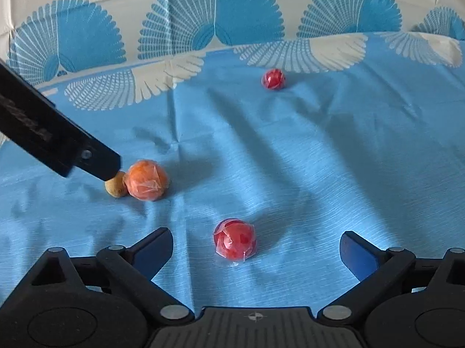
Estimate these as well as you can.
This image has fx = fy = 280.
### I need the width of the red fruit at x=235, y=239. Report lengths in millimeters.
30 millimeters

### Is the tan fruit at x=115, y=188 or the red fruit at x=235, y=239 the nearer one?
the red fruit

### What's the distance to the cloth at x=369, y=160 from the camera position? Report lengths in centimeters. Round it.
26 centimeters

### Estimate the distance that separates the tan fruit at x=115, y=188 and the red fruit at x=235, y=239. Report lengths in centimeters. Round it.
13 centimeters

